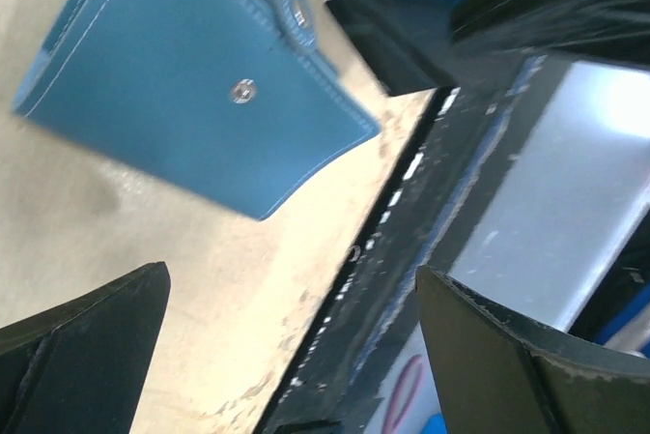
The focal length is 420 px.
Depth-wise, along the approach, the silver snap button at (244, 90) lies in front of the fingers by 1.7 inches.
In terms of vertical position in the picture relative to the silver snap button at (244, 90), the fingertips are further down.
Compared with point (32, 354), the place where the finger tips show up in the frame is higher.
